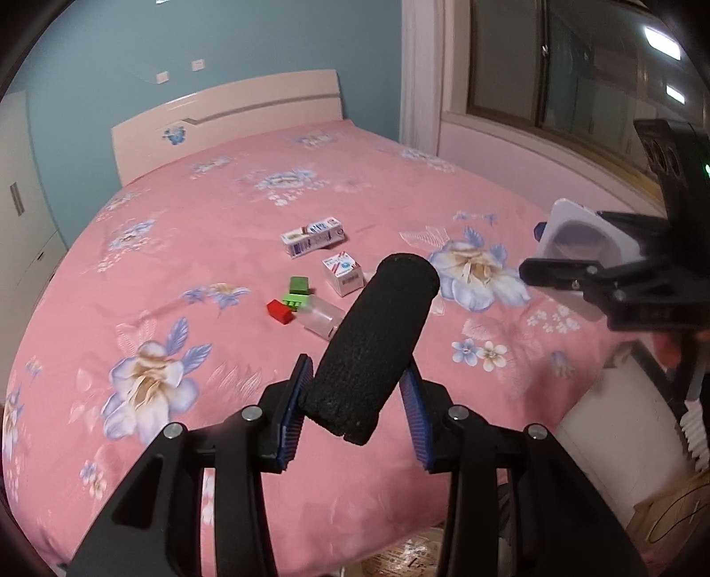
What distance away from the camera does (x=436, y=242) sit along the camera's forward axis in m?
0.541

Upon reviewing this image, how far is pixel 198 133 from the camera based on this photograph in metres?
1.434

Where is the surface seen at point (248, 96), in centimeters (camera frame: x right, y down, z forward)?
(-78.4, -142.1, 143.7)

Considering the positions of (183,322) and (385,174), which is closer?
(183,322)

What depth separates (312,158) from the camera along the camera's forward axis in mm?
1072

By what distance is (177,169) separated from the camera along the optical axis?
1.272m

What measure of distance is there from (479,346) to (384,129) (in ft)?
7.378

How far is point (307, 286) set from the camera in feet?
1.437

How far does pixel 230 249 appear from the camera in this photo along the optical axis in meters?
0.557

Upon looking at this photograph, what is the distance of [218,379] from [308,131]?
1.736 metres

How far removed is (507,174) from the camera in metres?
1.388

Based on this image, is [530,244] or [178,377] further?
[530,244]

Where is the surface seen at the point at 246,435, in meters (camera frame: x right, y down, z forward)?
(-0.032, 0.041, 0.066)

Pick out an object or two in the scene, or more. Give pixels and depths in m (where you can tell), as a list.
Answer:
- small white box (344, 273): 0.421 m
- black foam cylinder (376, 341): 0.098 m
- clear plastic jar (323, 317)
- pink bed (222, 248): 0.561 m
- long carton (313, 235): 0.518 m
- red block (279, 311): 0.403 m

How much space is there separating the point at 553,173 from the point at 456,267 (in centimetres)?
123.4

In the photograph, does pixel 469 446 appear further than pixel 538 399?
No

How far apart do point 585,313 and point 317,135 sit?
1.729 m

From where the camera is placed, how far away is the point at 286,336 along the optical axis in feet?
1.263
